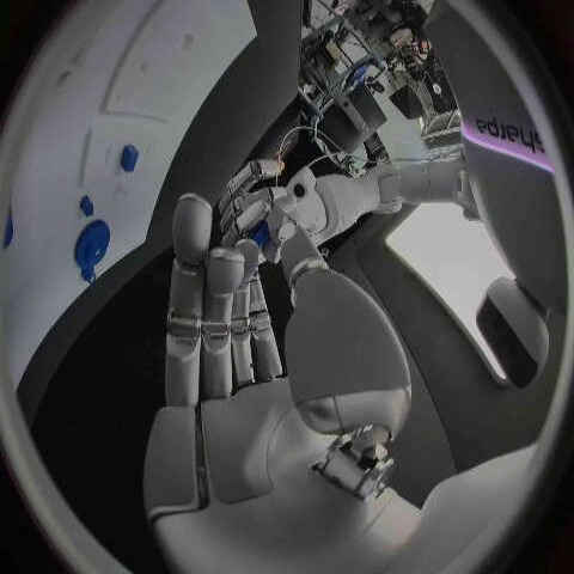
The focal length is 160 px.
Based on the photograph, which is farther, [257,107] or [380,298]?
[380,298]

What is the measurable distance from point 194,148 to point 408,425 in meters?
1.941

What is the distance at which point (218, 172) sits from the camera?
0.464 m

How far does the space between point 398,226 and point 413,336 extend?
1.410m

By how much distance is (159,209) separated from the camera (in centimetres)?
29.0

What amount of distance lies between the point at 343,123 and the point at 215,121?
4.741ft

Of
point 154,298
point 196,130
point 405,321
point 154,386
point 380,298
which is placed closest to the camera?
point 196,130

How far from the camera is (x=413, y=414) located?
1025 millimetres

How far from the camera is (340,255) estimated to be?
9.769ft

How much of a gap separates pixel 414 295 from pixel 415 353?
0.549m

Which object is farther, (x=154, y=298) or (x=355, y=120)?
(x=355, y=120)

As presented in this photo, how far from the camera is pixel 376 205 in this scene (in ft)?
1.168

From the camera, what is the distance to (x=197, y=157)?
0.967 feet

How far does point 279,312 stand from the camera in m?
1.351

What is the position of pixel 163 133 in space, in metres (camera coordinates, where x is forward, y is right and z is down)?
(0.156, -0.167, -0.172)

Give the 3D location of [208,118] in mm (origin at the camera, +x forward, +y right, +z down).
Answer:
(225, -135, -247)

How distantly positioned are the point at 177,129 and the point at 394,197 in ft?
1.487

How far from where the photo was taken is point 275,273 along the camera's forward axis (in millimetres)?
1638

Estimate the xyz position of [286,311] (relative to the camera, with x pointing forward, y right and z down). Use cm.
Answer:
(146.0, 3.8, 18.2)

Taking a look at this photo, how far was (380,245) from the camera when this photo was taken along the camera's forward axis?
2245 mm

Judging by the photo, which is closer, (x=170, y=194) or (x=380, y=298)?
(x=170, y=194)

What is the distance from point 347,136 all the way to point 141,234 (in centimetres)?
162.6

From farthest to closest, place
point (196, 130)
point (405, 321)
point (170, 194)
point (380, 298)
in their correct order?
1. point (380, 298)
2. point (405, 321)
3. point (170, 194)
4. point (196, 130)
